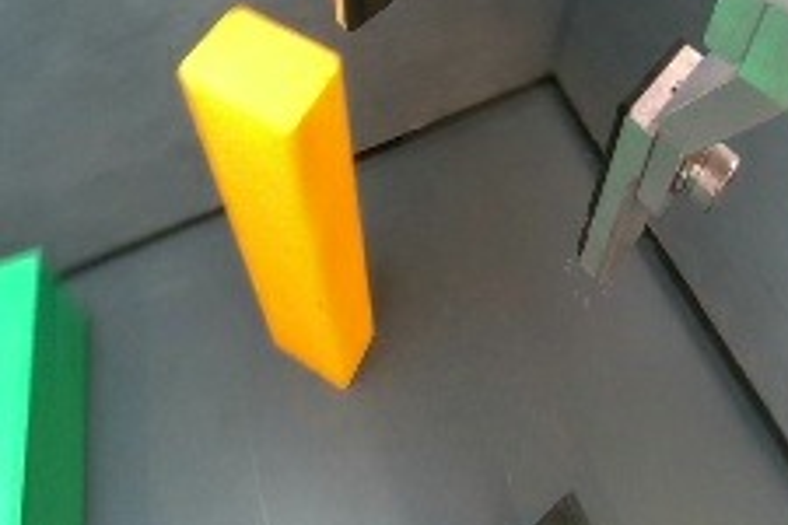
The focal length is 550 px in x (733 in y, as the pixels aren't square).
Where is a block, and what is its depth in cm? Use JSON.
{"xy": [267, 103], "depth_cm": 18.3}
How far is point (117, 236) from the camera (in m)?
0.326
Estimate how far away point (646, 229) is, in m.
0.347
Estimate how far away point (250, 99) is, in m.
0.183
